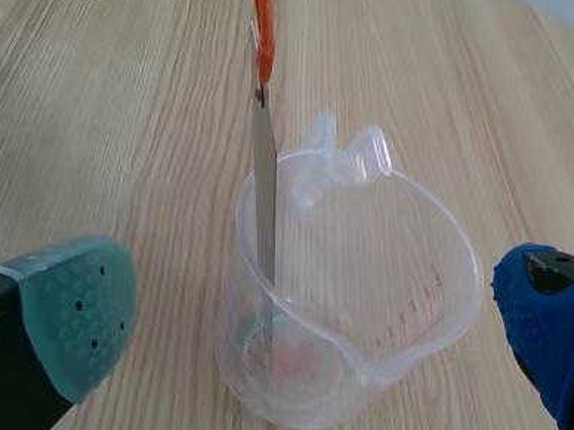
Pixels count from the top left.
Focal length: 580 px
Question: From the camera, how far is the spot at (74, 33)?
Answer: 37.0 cm

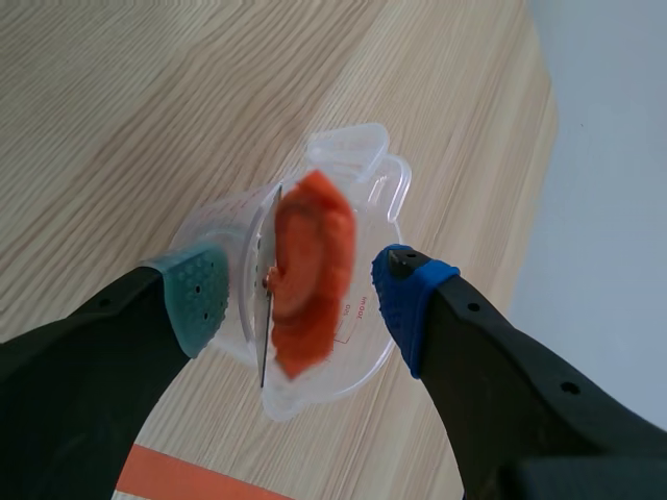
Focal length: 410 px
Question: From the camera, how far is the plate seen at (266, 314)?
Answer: 13.3 cm

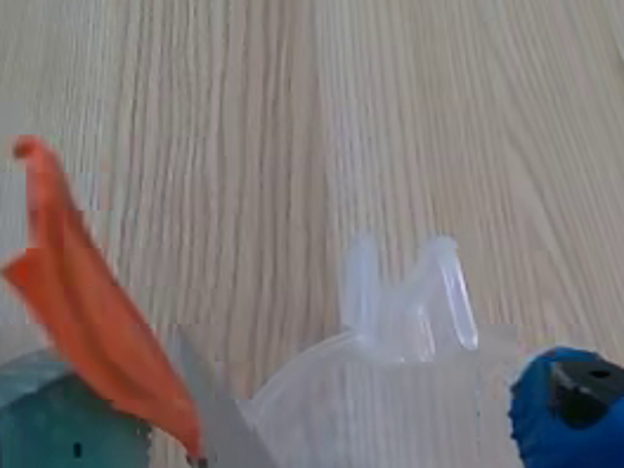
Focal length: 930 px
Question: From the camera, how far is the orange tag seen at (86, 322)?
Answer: 12.1 cm

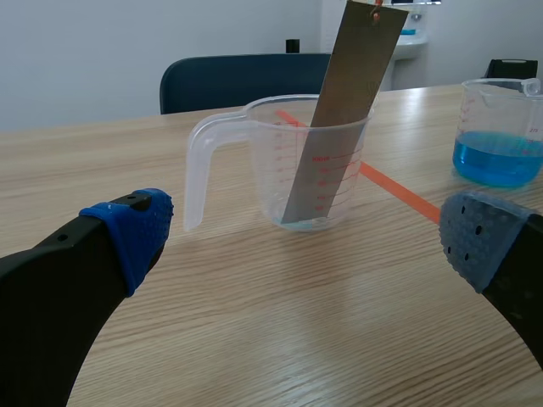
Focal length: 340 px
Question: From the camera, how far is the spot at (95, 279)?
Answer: 8.2 cm

